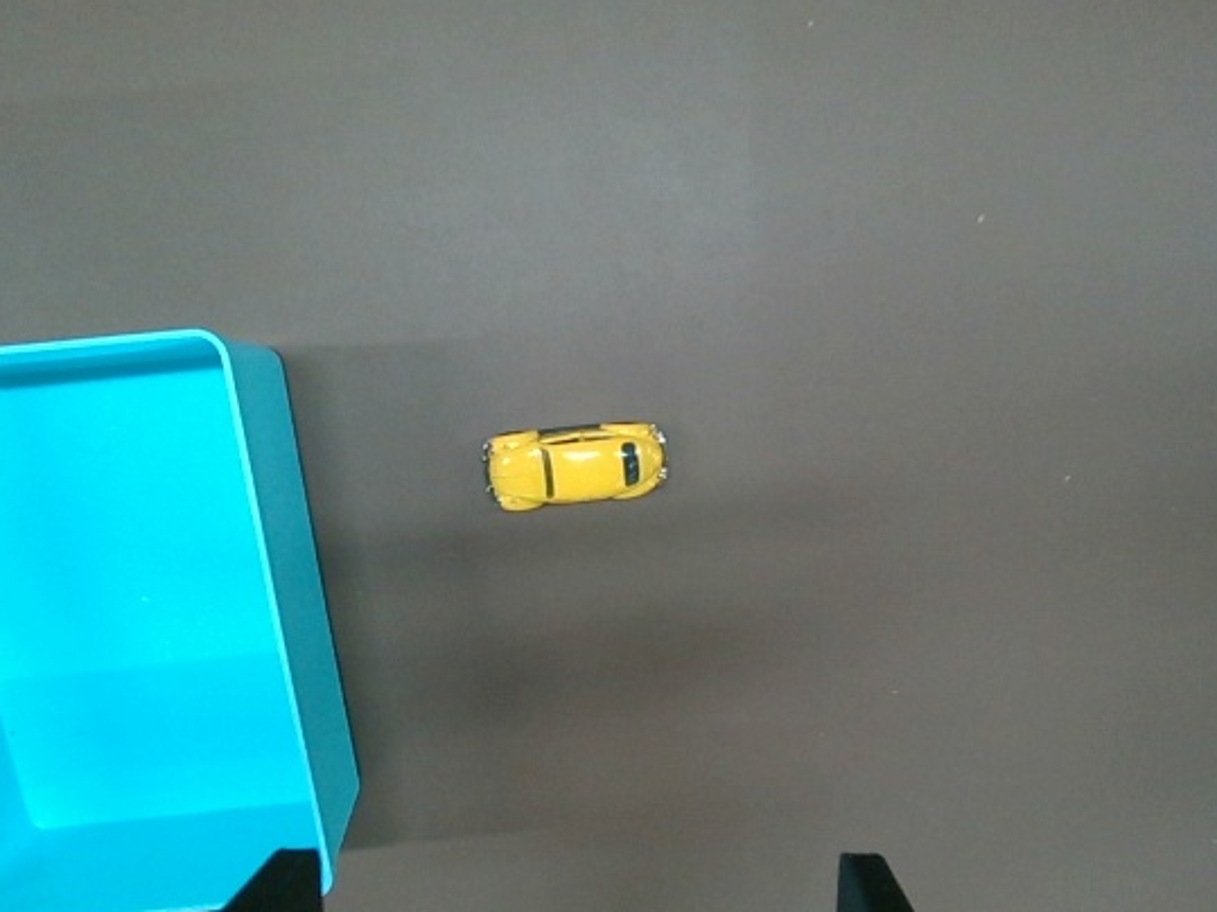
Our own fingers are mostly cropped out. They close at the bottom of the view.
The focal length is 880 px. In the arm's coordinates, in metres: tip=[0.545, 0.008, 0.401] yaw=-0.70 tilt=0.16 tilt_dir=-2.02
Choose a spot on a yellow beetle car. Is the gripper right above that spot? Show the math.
Yellow beetle car: at (590, 463)
Spot straight below the gripper: (595, 494)
Offset right in the picture ~ -0.003 m
Offset up in the picture ~ 0.019 m
Picture right, in the arm's axes = (cos(yaw), sin(yaw)) = (cos(-0.70), sin(-0.70)) = (0.765, -0.644)
Picture up, in the arm's axes = (-sin(yaw), cos(yaw)) = (0.644, 0.765)
Move = offset right * picture right + offset up * picture up = -0.003 * (0.765, -0.644) + 0.019 * (0.644, 0.765) = (0.010, 0.016) m
Target = tip + move = (0.545, 0.008) + (0.010, 0.016) = (0.555, 0.024) m
Distance to move = sqrt(0.010**2 + 0.016**2) = 0.019 m
Lined up (within 0.02 m)? 0.019 < 0.02, so yes
